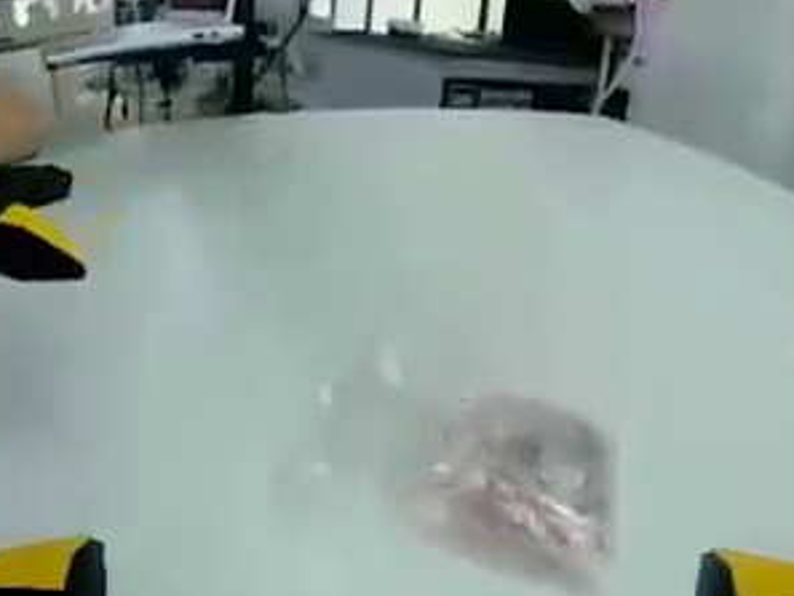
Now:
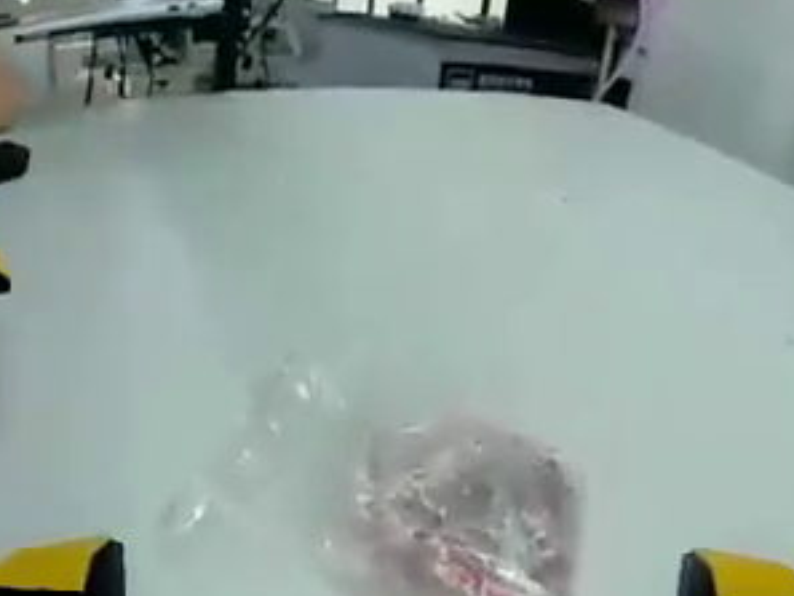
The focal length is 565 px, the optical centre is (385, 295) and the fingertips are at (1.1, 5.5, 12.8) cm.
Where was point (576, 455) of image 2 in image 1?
[605, 423]
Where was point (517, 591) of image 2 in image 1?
[569, 523]
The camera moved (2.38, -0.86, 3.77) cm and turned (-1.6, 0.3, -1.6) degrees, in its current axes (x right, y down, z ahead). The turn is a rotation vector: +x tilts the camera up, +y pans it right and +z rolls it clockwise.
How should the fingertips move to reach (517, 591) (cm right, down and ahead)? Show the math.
In image 1: (569, 523)
Lens distortion: too large to triangulate
Estimated depth ~ 14.7 cm
Right of the camera ~ 3.9 cm
Down from the camera ~ 8.8 cm
From the fingertips = (right, down, depth) - fingertips = (3.9, 8.8, 14.7) - (1.1, 5.5, 12.8) = (2.8, 3.3, 1.9) cm
Would the fingertips close on that exact spot? no
